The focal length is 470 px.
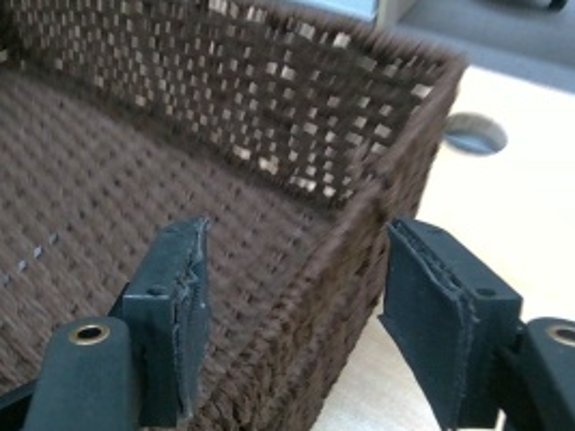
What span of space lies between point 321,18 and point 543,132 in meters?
0.21

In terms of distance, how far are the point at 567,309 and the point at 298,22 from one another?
0.683 ft

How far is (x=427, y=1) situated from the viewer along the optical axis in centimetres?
173.8

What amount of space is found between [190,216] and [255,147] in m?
0.06

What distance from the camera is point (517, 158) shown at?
1.105 ft

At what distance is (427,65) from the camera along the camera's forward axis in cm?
21.8

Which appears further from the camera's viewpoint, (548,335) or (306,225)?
(306,225)

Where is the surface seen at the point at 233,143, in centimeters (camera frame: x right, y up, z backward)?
(-3.6, 4.8, -31.3)

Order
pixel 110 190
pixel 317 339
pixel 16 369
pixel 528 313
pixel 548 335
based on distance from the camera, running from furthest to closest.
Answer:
pixel 110 190
pixel 528 313
pixel 16 369
pixel 317 339
pixel 548 335

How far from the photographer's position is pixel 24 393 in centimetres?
6.2

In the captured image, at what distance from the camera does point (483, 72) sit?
406 millimetres

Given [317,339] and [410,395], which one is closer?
[317,339]

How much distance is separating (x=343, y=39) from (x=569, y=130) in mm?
220

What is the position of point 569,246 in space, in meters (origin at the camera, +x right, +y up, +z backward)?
(0.166, -0.019, -0.286)

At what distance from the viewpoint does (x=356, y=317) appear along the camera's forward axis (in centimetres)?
21.5

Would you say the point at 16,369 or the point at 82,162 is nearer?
the point at 16,369

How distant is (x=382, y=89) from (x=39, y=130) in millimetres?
255

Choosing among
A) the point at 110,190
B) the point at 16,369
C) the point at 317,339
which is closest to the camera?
the point at 317,339

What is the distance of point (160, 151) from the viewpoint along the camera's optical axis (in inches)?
12.79

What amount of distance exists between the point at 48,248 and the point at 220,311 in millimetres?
114

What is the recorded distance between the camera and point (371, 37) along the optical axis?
225mm

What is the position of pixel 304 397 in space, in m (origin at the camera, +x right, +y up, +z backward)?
(0.006, -0.070, -0.179)

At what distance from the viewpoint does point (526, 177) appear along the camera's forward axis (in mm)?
324
